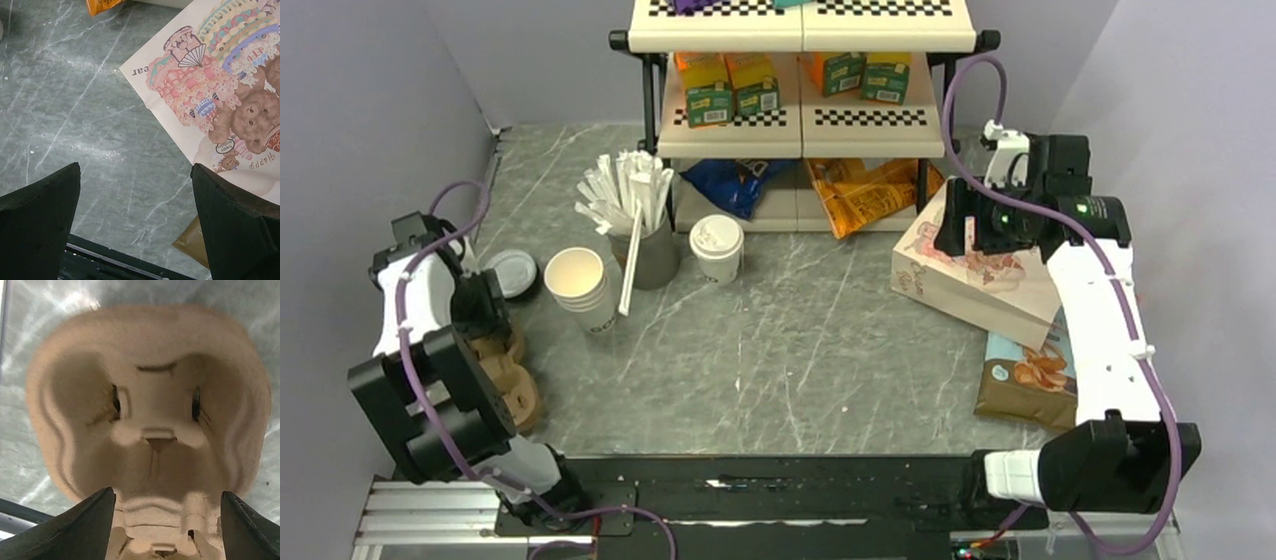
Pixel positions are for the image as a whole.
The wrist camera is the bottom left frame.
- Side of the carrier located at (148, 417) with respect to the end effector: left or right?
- Left, as far as I can tell.
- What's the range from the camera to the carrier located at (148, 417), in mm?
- Estimated at 180 millimetres.
